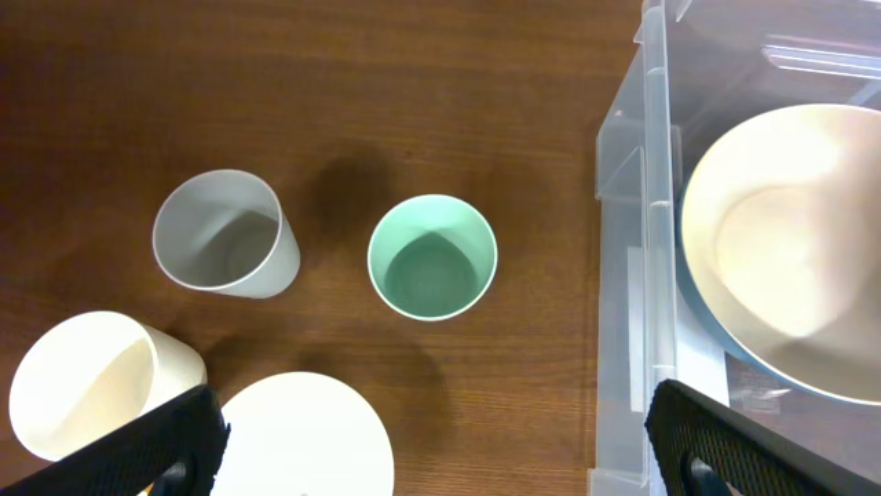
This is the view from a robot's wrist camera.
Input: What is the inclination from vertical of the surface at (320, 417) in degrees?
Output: 43°
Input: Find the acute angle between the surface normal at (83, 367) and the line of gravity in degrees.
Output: 89°
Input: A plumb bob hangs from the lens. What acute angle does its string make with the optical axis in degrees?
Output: 18°
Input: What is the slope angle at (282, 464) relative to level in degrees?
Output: 14°
